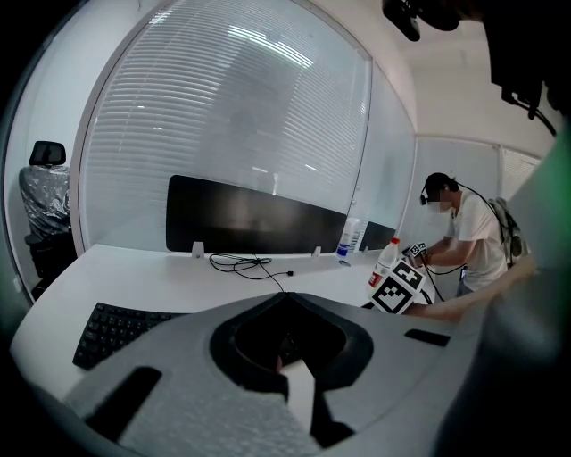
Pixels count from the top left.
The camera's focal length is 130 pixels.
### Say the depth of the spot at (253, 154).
43.8 cm

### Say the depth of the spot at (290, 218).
54.4 cm

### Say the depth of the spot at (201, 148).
35.3 cm

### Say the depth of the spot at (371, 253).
104.6 cm

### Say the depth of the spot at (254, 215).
46.7 cm

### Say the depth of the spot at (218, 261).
42.3 cm

